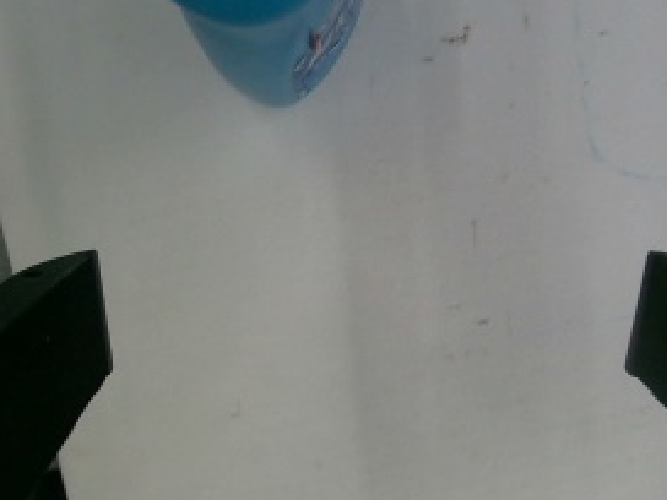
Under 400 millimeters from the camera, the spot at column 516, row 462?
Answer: Yes.
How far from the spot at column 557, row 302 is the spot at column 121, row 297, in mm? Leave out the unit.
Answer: 227
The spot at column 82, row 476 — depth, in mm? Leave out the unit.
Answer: 284
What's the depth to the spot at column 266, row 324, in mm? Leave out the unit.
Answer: 277
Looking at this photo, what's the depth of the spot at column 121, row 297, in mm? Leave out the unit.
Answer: 270
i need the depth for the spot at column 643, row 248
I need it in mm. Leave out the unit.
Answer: 281
